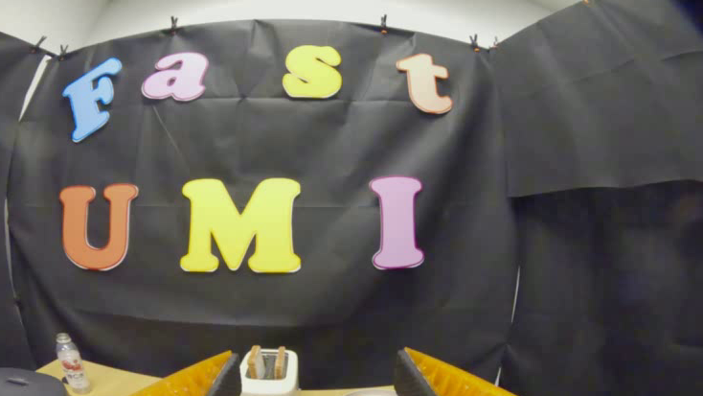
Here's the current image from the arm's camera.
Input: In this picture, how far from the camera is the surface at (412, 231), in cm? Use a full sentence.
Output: Seen from the camera, the surface at (412, 231) lies at a depth of 96 centimetres.
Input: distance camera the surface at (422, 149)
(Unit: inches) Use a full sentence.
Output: The surface at (422, 149) lies at roughly 40 inches from the camera.
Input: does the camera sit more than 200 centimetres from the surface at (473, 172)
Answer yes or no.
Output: no
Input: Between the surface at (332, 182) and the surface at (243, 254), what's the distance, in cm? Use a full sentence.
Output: The actual distance between the surface at (332, 182) and the surface at (243, 254) is close to 37 centimetres.
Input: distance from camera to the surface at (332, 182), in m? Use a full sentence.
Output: The distance between the lens and the surface at (332, 182) is 0.95 metres.
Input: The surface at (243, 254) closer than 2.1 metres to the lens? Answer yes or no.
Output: yes
